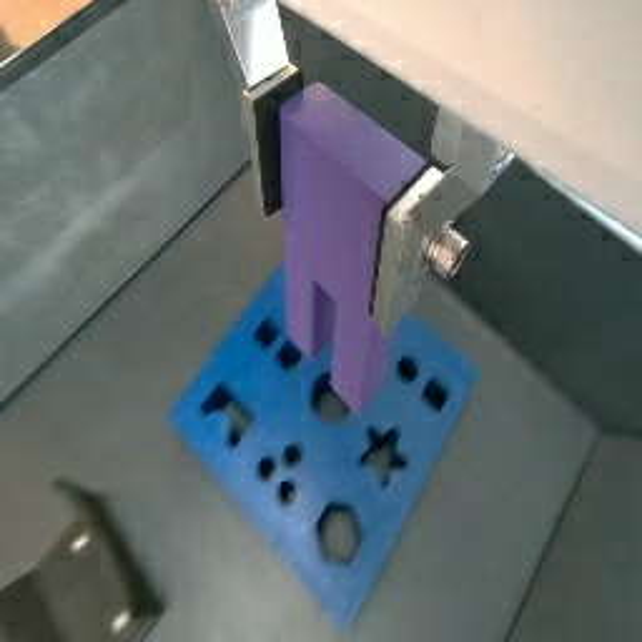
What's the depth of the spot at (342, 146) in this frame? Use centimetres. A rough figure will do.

13

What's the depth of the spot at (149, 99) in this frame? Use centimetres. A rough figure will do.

50

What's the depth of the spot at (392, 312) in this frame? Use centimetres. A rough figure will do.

13

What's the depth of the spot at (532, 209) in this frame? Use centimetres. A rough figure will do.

37

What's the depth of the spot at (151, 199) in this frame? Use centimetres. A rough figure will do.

51

